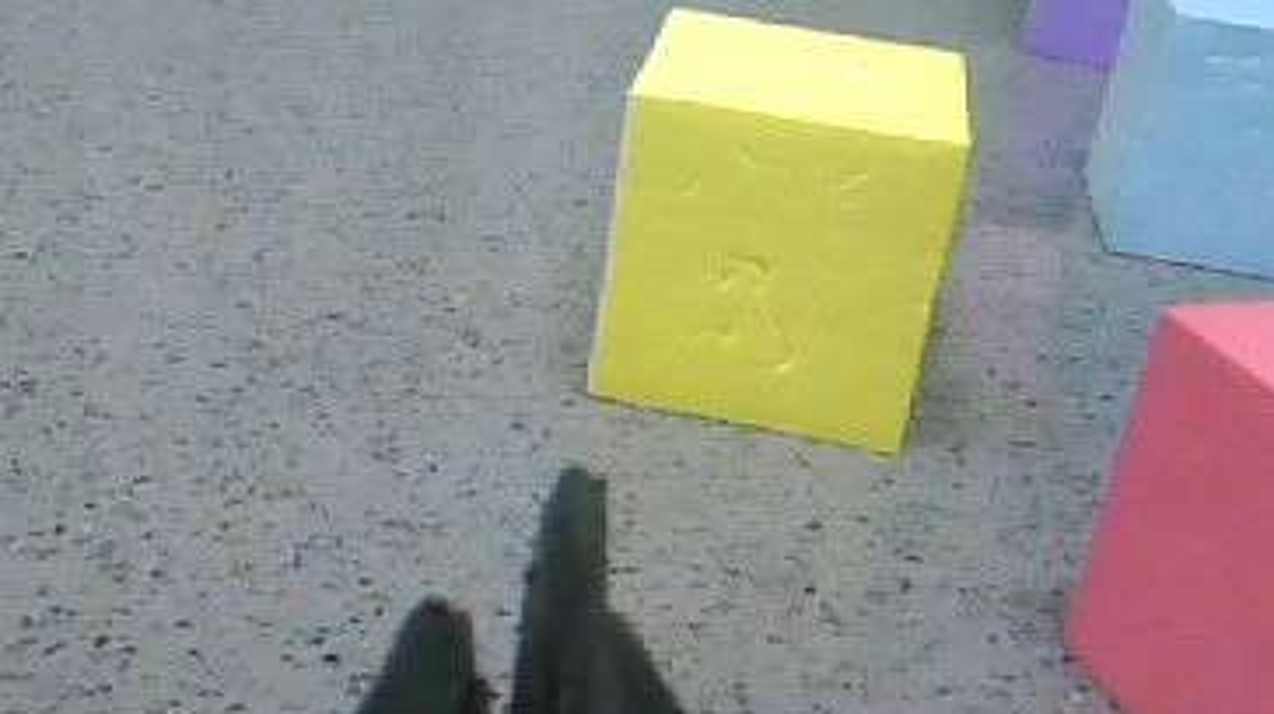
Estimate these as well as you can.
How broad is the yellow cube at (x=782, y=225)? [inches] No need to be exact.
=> about 2 in
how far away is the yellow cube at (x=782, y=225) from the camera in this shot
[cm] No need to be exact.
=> about 31 cm
